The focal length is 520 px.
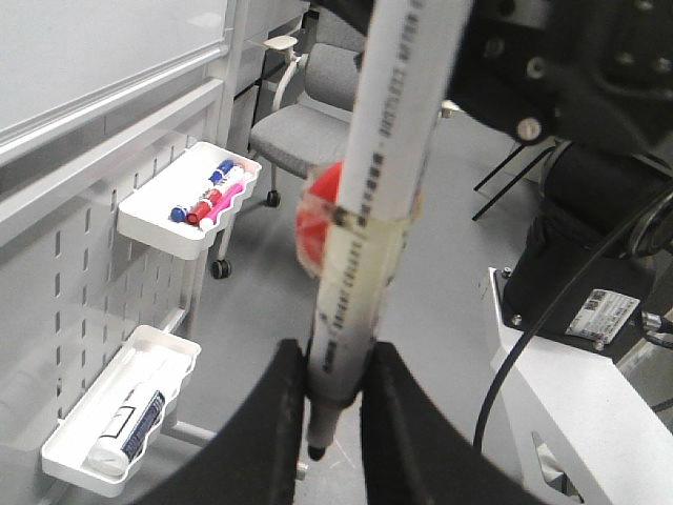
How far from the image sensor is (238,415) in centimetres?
8.2

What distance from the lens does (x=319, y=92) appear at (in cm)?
175.4

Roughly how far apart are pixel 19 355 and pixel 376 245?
41.8cm

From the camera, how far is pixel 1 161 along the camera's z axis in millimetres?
305

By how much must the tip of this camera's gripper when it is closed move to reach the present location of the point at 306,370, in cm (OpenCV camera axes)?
(-0.6, -0.6, -1.6)

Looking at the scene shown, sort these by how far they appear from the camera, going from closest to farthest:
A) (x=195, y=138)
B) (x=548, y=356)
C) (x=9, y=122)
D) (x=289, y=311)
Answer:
(x=9, y=122) < (x=548, y=356) < (x=195, y=138) < (x=289, y=311)

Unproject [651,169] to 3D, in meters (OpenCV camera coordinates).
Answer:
(0.218, -0.043, 0.363)

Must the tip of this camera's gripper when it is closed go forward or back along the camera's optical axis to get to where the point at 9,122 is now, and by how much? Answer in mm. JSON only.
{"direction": "forward", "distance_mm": 193}

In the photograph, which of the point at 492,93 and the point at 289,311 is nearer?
the point at 492,93

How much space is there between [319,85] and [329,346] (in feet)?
5.603

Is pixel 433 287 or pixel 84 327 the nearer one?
pixel 84 327

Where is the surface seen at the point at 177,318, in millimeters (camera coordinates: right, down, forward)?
(-248, 135, 806)

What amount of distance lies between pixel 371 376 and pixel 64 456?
52.6 centimetres

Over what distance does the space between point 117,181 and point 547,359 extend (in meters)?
0.410

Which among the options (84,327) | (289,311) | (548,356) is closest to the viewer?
(548,356)

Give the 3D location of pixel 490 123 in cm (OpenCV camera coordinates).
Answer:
(4.8, -3.4, 16.4)

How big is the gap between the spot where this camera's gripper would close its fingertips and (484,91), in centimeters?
9.8

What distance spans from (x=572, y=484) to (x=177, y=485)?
420 mm

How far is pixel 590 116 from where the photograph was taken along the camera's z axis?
0.123m

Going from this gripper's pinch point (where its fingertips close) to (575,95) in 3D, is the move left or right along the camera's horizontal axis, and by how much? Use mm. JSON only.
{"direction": "right", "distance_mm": 55}

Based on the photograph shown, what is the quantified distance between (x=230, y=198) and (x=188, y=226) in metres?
0.074

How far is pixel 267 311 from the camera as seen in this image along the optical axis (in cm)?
148.9

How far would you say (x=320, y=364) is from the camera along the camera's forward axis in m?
0.107

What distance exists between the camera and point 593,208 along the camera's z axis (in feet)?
1.255

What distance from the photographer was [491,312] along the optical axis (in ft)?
1.495

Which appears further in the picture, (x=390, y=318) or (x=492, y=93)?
(x=390, y=318)

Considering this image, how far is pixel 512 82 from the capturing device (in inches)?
5.86
